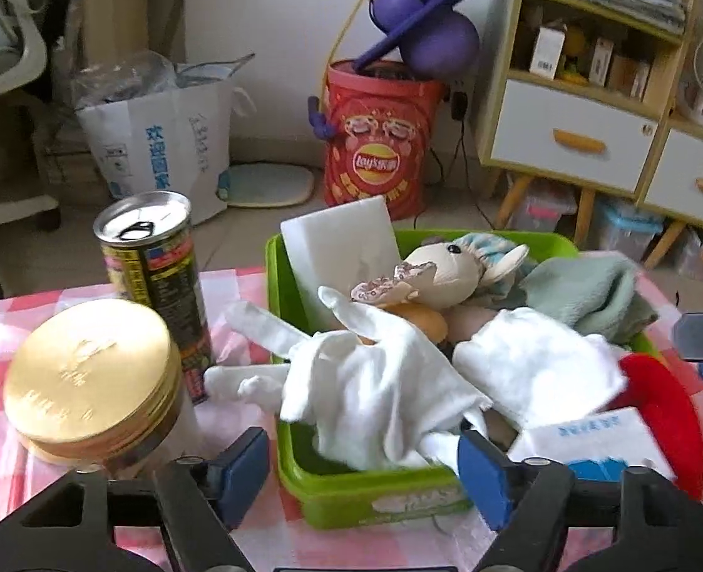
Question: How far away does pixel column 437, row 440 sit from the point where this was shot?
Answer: Approximately 19.6 cm.

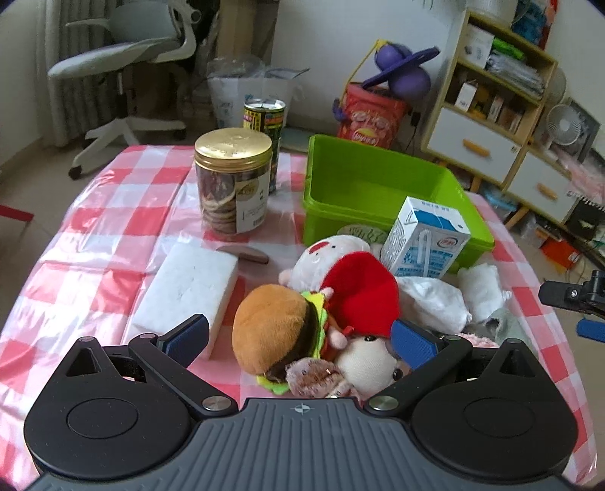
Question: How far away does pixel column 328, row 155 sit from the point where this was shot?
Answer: Approximately 43.3 cm.

